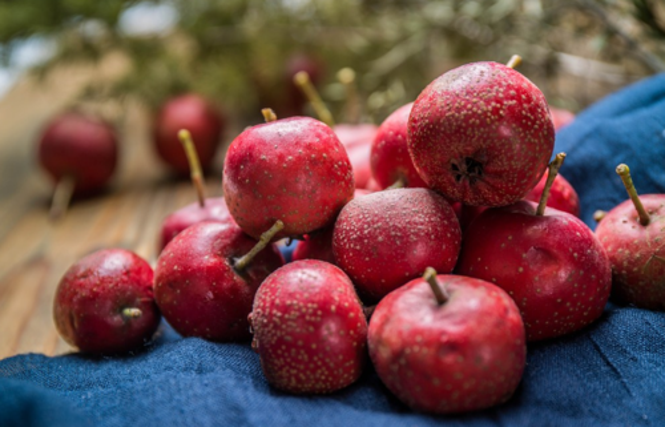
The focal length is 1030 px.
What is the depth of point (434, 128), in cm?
16.2
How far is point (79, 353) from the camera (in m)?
0.186
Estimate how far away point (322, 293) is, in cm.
15.6
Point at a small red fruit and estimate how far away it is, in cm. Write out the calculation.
Pixel: (540, 264)
Endpoints: (479, 216), (601, 313)
Span in the image = √((601 − 479)² + (313 − 216)²) = 156 px
Actual span ≈ 2.5 cm
Distance = focal length × actual span / span in the image = 1030 × 2.5 / 156 = 16.5 cm
